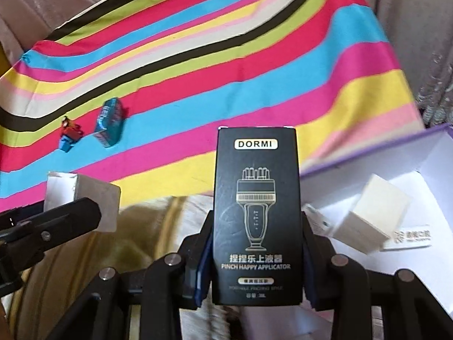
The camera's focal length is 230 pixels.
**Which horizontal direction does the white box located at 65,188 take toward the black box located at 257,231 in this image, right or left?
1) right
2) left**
1

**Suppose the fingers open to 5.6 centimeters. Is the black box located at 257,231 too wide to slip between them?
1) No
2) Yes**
1

